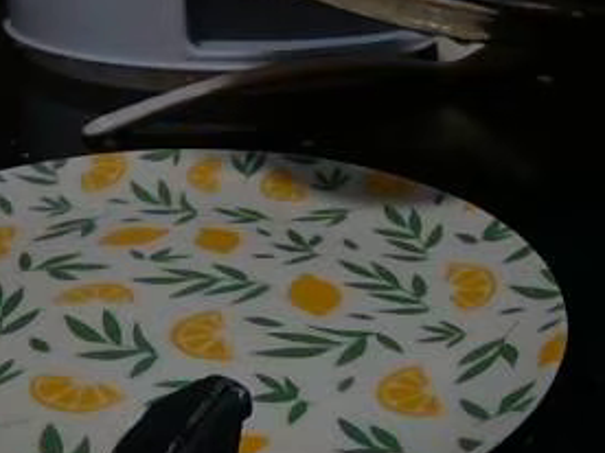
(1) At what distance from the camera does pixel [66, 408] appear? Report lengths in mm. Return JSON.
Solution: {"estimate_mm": 204}
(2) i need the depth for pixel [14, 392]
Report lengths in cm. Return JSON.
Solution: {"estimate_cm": 20.9}
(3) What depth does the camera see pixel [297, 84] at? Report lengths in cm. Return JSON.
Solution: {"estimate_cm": 42.2}
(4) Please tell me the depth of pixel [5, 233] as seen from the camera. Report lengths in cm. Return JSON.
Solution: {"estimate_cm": 28.0}
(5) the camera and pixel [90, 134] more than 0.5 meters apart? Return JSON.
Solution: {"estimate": false}
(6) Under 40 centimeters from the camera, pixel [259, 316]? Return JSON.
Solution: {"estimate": true}
